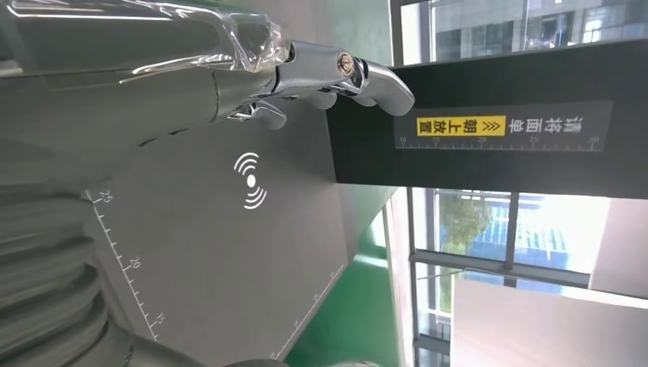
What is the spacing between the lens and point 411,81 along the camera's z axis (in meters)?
0.39

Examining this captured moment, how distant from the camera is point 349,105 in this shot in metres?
0.44

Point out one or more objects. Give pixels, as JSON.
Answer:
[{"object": "post", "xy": [489, 160]}, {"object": "platform", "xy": [214, 261]}]
